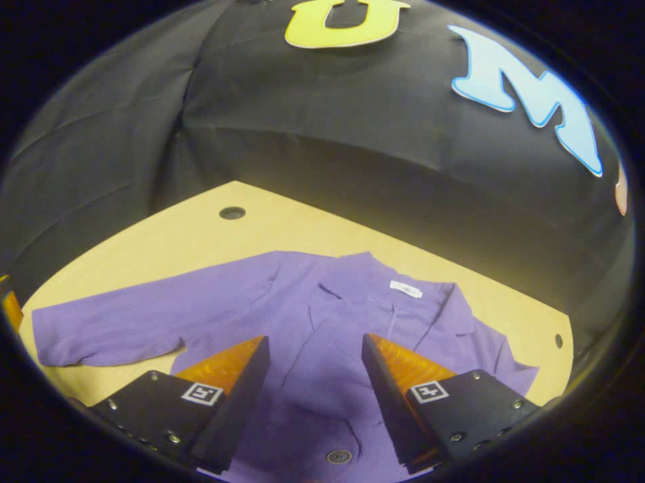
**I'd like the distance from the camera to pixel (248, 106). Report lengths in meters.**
0.420 meters

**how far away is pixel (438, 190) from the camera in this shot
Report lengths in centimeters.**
33.4 centimeters

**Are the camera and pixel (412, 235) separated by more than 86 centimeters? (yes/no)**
no

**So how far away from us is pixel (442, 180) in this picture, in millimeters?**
320 millimeters

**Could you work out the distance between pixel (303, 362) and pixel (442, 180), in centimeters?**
36.7 centimeters

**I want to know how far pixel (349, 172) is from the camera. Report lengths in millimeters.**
397 millimeters

